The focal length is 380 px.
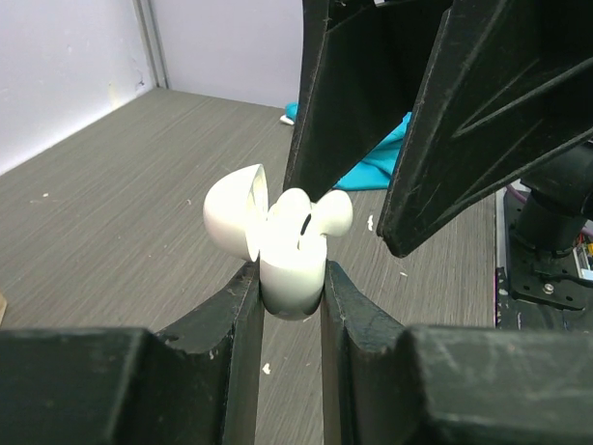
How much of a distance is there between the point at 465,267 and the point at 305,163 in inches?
13.78

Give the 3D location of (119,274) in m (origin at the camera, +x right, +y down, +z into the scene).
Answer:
(-0.198, 0.058, 0.419)

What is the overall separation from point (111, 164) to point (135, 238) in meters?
0.19

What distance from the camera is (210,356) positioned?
5.5cm

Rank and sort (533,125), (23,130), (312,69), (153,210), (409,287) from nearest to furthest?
(533,125)
(312,69)
(409,287)
(153,210)
(23,130)

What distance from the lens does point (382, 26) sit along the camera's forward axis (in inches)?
6.04

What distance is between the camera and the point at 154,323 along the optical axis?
37.1 centimetres

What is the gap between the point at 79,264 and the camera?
0.43m

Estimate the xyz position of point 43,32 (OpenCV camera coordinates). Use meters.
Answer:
(-0.416, -0.313, 0.615)

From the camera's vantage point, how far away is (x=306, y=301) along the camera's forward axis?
0.368ft

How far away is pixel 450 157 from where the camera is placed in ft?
0.34

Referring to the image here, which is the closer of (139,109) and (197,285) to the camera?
(197,285)

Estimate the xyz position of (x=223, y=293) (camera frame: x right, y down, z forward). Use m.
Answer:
(-0.020, 0.020, 0.104)

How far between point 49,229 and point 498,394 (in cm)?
55.5

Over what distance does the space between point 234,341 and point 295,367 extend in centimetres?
28.4

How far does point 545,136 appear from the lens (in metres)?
0.12

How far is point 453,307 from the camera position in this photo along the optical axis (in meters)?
0.39

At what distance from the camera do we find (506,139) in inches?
4.64

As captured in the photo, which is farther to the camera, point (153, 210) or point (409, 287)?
point (153, 210)

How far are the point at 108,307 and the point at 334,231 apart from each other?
1.138 feet

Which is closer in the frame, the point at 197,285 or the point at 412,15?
the point at 412,15

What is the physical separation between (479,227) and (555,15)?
413 millimetres

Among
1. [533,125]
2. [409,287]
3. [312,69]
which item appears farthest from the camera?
[409,287]
